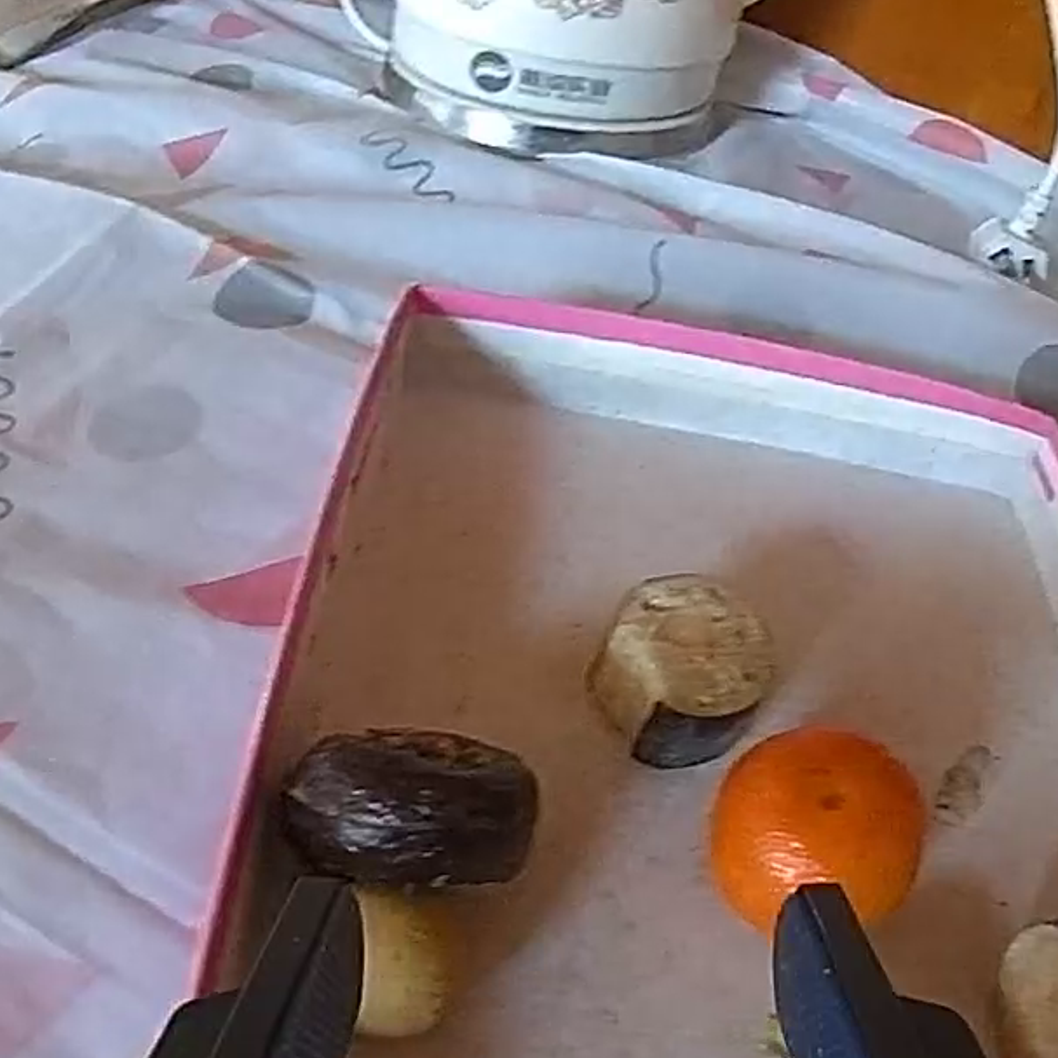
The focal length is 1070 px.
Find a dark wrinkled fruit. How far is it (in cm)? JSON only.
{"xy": [373, 806], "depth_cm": 15.8}
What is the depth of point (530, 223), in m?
0.334
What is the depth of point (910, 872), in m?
0.175
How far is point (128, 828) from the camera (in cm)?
18.5
